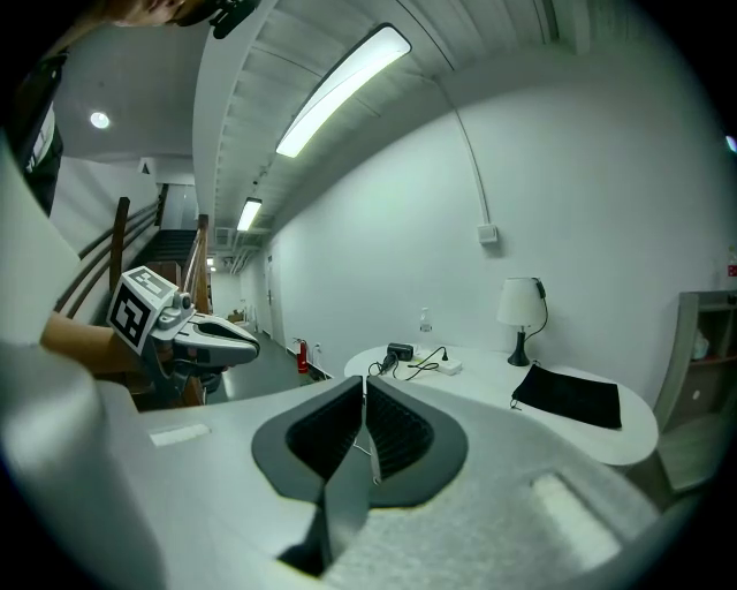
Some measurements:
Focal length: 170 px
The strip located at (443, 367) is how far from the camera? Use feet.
~2.1ft
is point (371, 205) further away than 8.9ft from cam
No
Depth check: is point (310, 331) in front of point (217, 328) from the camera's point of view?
No
